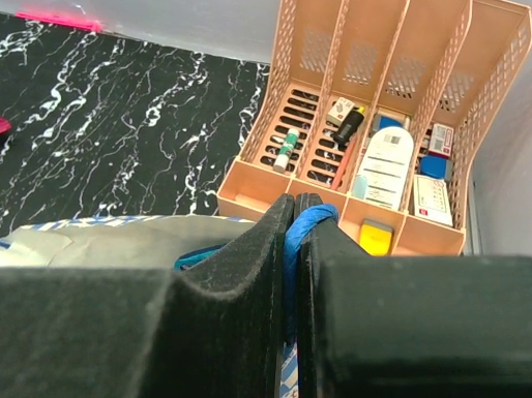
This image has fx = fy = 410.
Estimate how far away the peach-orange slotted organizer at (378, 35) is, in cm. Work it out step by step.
True size ≈ 33.3 cm
Opposite edges: (269, 77), (480, 143)
Size in the image = √((480 - 269)² + (143 - 77)²) = 221 px
Distance from the camera = focal length · true size / size in the image = 410 · 33.3 / 221 = 61.8 cm
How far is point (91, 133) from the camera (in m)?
0.651
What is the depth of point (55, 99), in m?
0.681
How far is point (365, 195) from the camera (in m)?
0.605
